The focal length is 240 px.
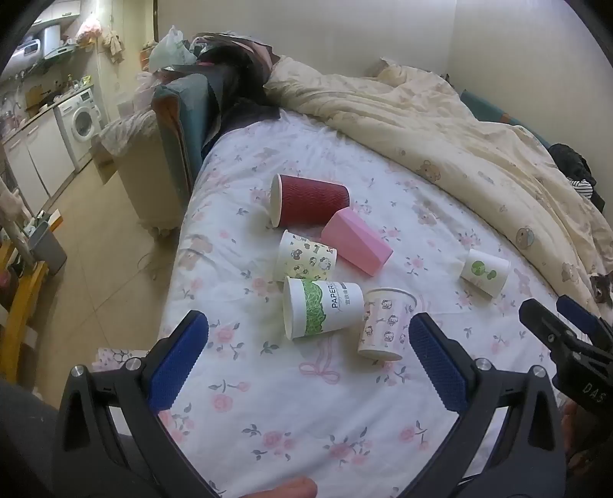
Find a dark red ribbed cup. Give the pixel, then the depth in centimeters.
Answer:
[309,205], 34.6 centimeters

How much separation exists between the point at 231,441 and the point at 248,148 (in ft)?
1.87

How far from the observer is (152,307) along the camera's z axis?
28.96 inches

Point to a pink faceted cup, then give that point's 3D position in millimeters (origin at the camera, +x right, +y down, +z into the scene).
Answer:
(356, 245), at (66, 0, 316)

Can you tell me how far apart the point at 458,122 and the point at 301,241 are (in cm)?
92.8

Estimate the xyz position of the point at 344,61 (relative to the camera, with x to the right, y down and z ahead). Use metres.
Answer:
(0.232, -1.180, 1.159)

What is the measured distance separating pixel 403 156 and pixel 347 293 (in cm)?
44.7

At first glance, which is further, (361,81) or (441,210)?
(361,81)

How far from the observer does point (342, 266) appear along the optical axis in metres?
0.34

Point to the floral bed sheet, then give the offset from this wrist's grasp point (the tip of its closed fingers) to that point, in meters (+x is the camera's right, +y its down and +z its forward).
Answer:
(291, 414), offset (-0.016, 0.137, 0.066)

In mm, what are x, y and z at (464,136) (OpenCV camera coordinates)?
(571, -398, 652)

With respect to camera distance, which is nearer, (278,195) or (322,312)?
(322,312)

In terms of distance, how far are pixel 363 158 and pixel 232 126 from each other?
399 mm

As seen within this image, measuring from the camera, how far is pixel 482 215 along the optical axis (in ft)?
1.41

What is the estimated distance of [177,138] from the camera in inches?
15.55

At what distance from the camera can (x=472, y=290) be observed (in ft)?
1.07

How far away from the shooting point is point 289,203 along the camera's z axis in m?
0.34

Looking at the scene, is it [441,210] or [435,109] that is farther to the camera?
[435,109]

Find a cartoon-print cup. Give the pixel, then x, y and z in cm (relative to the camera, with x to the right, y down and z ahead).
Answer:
(307, 258), at (-0.1, 1.4, 27.9)

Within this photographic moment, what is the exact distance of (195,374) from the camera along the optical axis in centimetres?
20.5

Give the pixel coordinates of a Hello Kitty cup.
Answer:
(385, 324)

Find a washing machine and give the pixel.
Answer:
(82, 123)

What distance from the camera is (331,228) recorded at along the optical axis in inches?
12.97
